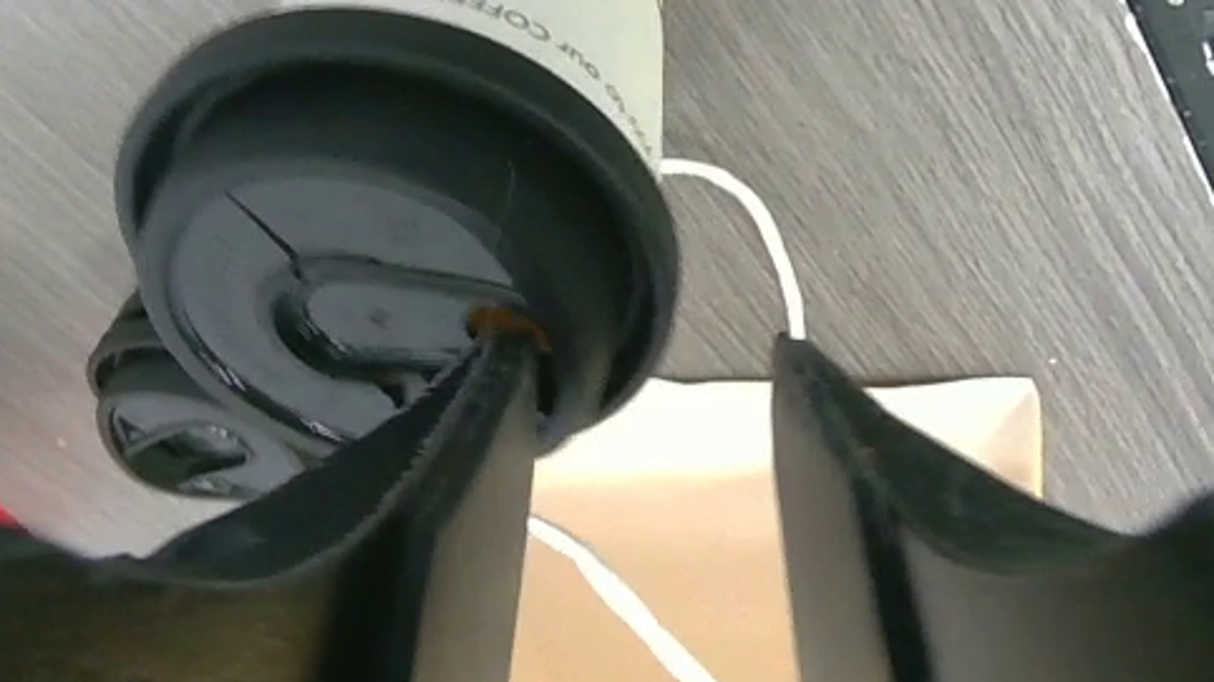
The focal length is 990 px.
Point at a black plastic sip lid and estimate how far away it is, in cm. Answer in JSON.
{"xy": [356, 190], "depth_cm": 12.9}
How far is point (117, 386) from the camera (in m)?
0.305
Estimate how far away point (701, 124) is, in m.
0.263
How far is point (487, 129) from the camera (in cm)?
13.3
